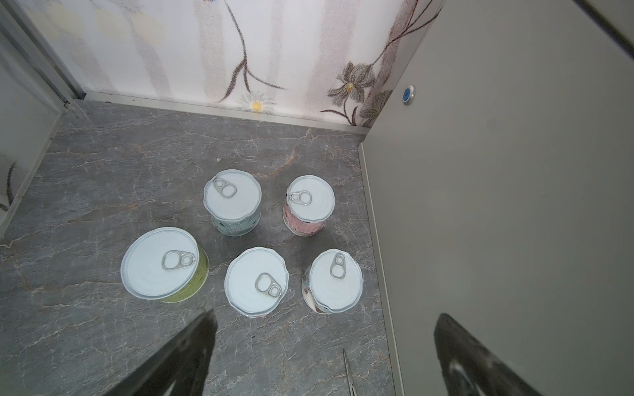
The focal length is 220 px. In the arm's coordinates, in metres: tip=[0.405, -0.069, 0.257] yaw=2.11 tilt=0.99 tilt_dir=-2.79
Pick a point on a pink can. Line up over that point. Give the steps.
Pink can: pixel (309, 207)
Where the gripper would land: (272, 325)
Gap right in the image ≈ 0.035 m
Gap up in the image ≈ 0.144 m
Image right, in the arm's axes = (cos(yaw), sin(yaw)) = (cos(2.11), sin(2.11)) = (-0.513, 0.858)
Image up, in the arm's axes = (-sin(yaw), cos(yaw)) = (-0.858, -0.513)
Move = gap right × image right + gap up × image up = 0.035 × (-0.513, 0.858) + 0.144 × (-0.858, -0.513) = (-0.142, -0.044) m
Target = tip + move = (0.405, -0.069) + (-0.142, -0.044) = (0.263, -0.113) m
Length of the move = √((-0.142)² + (-0.044)²) = 0.149 m
Already lined up (within 0.02 m)? 0.149 ≥ 0.02, so no
